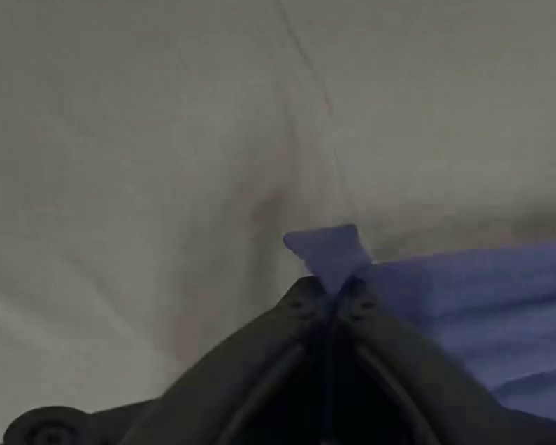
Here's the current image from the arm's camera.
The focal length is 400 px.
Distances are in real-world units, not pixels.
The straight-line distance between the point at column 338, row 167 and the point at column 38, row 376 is 0.255 metres.
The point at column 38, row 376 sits 0.225 metres from the camera.
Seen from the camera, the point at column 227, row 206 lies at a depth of 0.274 metres.
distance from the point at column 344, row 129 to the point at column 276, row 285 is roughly 0.132 metres
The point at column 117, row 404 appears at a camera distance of 0.221 metres.
